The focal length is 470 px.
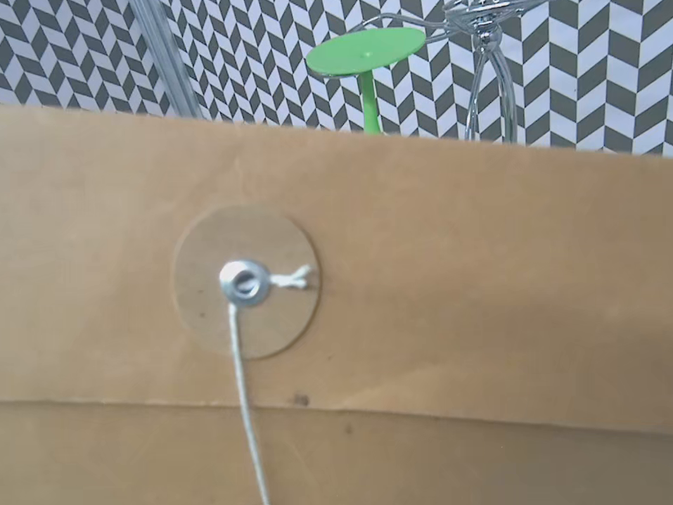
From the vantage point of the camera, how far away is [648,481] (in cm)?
9.0

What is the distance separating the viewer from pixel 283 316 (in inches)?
2.82

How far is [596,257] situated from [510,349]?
1.8 centimetres

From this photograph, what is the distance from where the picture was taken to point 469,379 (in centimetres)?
7.8

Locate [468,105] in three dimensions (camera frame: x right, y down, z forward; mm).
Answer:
(144, -149, 576)

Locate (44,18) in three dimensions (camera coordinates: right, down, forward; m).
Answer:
(-0.383, -0.282, 0.615)

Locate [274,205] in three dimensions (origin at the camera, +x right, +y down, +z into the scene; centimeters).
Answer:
(-0.9, -0.6, 7.0)

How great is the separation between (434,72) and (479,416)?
1.798ft

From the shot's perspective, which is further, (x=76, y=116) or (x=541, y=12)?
(x=541, y=12)

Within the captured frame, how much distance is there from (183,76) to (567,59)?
54.6 centimetres

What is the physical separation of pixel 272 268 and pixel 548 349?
0.046 metres

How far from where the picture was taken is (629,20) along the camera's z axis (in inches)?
18.50

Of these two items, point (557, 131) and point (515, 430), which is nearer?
point (515, 430)

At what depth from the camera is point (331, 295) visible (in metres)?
0.073

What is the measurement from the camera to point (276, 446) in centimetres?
7.9

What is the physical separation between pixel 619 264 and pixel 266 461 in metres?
0.064

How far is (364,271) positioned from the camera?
0.074 m

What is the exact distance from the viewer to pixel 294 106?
701mm

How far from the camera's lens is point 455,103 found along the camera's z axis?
58.2 centimetres
